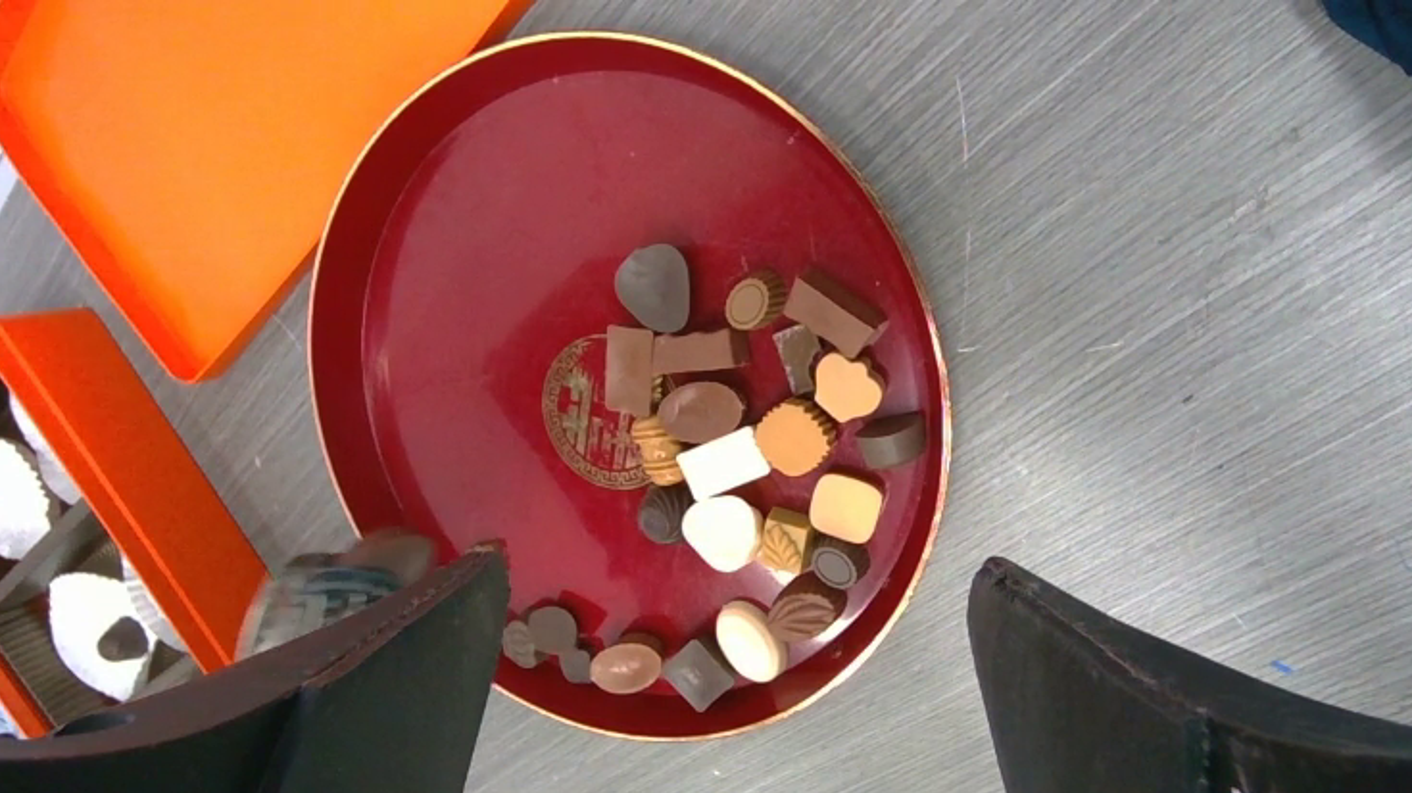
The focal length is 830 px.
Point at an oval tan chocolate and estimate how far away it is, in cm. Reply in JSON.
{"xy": [704, 408], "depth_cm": 33.5}
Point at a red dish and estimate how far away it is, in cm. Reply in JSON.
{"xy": [590, 144], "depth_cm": 34.0}
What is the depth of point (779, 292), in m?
0.322
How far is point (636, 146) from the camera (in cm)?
33.4
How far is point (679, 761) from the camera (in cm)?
41.9
